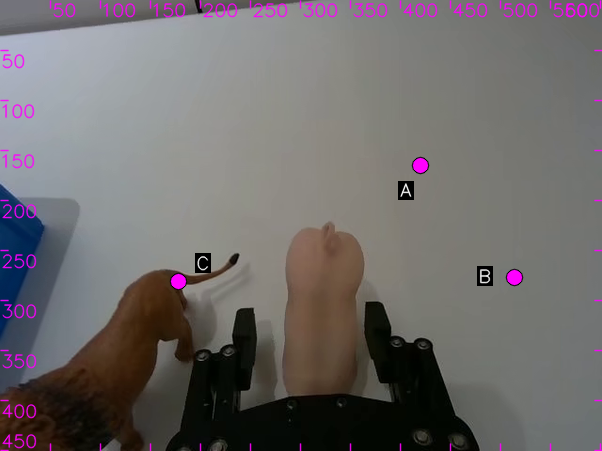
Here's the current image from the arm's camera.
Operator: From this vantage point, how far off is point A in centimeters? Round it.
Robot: From the lens, point A is about 23 centimetres away.
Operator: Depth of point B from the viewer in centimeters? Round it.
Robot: The distance between the lens and point B is 19 centimetres.
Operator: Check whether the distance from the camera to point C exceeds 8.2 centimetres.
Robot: yes
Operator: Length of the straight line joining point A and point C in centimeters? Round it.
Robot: distance from point A to point C is roughly 16 centimetres
